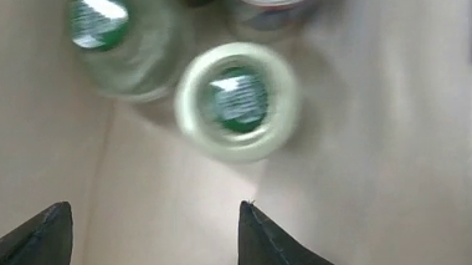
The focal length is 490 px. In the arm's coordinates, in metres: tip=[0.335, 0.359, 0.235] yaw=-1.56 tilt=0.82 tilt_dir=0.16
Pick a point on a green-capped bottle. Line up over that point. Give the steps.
Green-capped bottle: at (131, 31)
Going straight down, the gripper lands at: (210, 160)
Error right in the picture ~ -0.020 m
Error up in the picture ~ 0.066 m
Picture right, in the arm's axes = (cos(yaw), sin(yaw)) = (cos(-1.56), sin(-1.56)) = (0.011, -1.000)
Picture up, in the arm's axes = (-sin(yaw), cos(yaw)) = (1.000, 0.011)
Move = error right * picture right + error up * picture up = -0.020 * (0.011, -1.000) + 0.066 * (1.000, 0.011) = (0.066, 0.021) m
Target = tip + move = (0.335, 0.359) + (0.066, 0.021) = (0.401, 0.380) m
Distance to move = sqrt(0.066**2 + 0.021**2) = 0.069 m
Already lined up (within 0.02 m)? 0.069 >= 0.02, so no
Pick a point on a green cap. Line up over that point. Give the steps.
Green cap: at (98, 10)
Going straight down, the gripper lands at: (210, 160)
Error right in the picture ~ -0.032 m
Error up in the picture ~ 0.073 m
Picture right, in the arm's axes = (cos(yaw), sin(yaw)) = (cos(-1.56), sin(-1.56)) = (0.011, -1.000)
Picture up, in the arm's axes = (-sin(yaw), cos(yaw)) = (1.000, 0.011)
Move = error right * picture right + error up * picture up = -0.032 * (0.011, -1.000) + 0.073 * (1.000, 0.011) = (0.073, 0.033) m
Target = tip + move = (0.335, 0.359) + (0.073, 0.033) = (0.408, 0.392) m
Distance to move = sqrt(0.073**2 + 0.033**2) = 0.080 m
Already lined up (within 0.02 m)? 0.080 >= 0.02, so no
